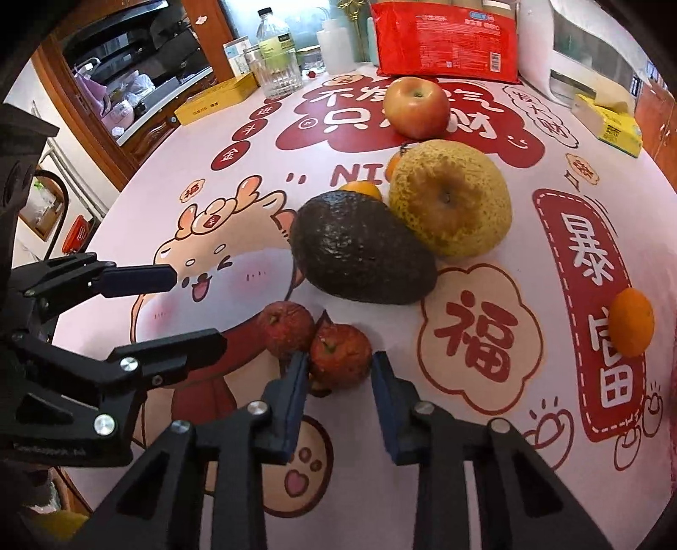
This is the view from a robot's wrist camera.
> If I drew a straight line from the avocado at pixel (351, 247) to the wrinkled red apple at pixel (339, 350), how long would it be, in m? Answer in JSON.
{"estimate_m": 0.047}
> If you measured the avocado at pixel (351, 247) with a tape, what would you get along its longest side, in m? Answer in JSON.
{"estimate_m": 0.074}
> Set the gripper width for the wrinkled red apple at pixel (339, 350): how wide is it, in m? Answer in JSON.
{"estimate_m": 0.028}
